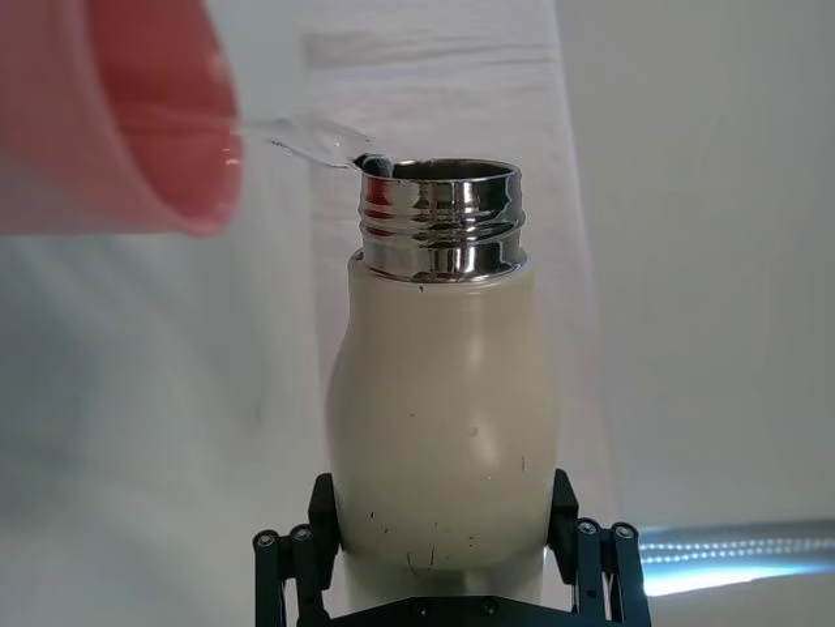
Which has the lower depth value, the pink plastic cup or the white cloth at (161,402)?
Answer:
the pink plastic cup
